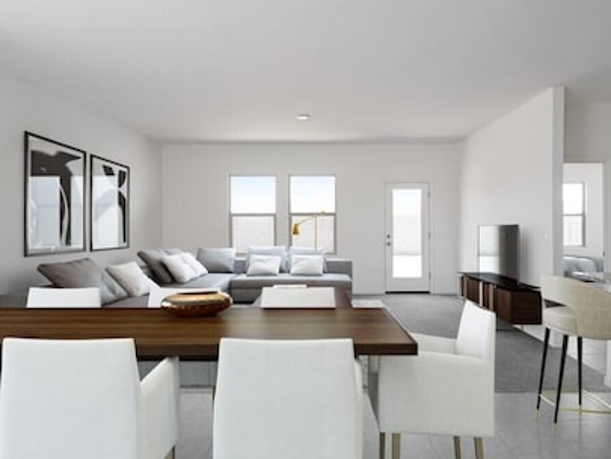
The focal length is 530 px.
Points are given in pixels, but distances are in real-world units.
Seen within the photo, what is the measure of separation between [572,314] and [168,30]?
3.28 metres

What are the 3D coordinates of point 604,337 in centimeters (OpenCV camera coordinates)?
(165, 60, 290)

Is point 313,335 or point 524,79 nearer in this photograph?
point 313,335

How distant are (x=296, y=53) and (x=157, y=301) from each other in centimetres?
229

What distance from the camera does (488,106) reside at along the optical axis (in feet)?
20.6

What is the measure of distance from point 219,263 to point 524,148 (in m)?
4.65

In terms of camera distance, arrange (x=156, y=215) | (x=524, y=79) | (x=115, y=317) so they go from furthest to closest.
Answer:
(x=156, y=215)
(x=524, y=79)
(x=115, y=317)

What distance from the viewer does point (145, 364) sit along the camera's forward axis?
12.3 feet

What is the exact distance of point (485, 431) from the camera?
2.07m

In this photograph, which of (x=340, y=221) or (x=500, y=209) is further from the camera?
(x=340, y=221)

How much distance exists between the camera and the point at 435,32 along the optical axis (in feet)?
12.6

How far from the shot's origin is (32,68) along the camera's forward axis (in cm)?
472

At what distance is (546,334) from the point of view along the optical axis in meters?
3.38

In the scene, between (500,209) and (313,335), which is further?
(500,209)

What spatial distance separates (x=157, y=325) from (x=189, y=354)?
1.54 feet

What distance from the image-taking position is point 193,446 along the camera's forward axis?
2889 mm

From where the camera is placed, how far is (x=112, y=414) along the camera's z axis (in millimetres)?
1664

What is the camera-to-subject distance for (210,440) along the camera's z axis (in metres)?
2.97

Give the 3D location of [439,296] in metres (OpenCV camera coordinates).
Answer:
(2.28, 1.15, 8.94)

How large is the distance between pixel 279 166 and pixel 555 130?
192 inches

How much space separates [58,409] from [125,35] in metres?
3.04

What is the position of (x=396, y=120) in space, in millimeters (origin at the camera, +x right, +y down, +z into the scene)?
(1194, -1437, 7029)

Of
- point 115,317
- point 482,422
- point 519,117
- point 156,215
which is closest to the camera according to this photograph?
point 482,422
